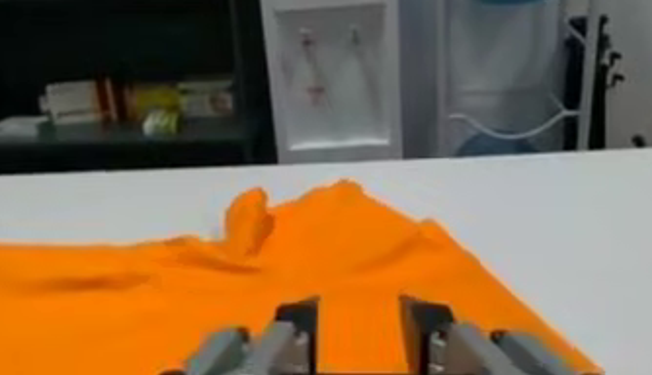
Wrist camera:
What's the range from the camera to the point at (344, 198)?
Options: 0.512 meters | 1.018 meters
0.512 meters
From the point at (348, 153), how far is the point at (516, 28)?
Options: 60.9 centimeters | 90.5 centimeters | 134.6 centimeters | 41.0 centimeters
60.9 centimeters
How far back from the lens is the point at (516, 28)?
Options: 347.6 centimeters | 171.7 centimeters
171.7 centimeters
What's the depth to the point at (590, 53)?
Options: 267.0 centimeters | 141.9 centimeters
141.9 centimeters
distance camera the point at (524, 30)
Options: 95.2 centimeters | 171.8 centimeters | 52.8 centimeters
171.8 centimeters
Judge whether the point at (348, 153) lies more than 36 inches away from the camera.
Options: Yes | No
Yes
